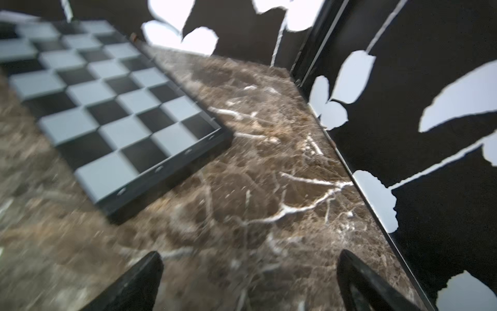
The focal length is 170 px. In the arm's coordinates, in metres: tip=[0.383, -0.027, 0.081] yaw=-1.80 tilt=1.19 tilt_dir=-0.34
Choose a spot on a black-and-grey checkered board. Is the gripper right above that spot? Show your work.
Black-and-grey checkered board: pixel (108, 108)
Going straight down, the gripper lands at: (224, 280)
Error right in the image ≈ -0.134 m
Error up in the image ≈ 0.121 m
Image right, in the arm's axes = (cos(yaw), sin(yaw)) = (cos(-1.80), sin(-1.80)) = (-0.227, -0.974)
Image up, in the arm's axes = (-sin(yaw), cos(yaw)) = (0.974, -0.227)
Move = error right · image right + error up · image up = -0.134 · (-0.227, -0.974) + 0.121 · (0.974, -0.227) = (0.148, 0.103) m
Target = tip + move = (0.383, -0.027) + (0.148, 0.103) = (0.531, 0.076) m
Length of the move = √(0.148² + 0.103²) = 0.180 m
Lined up (within 0.02 m)? 0.180 ≥ 0.02, so no
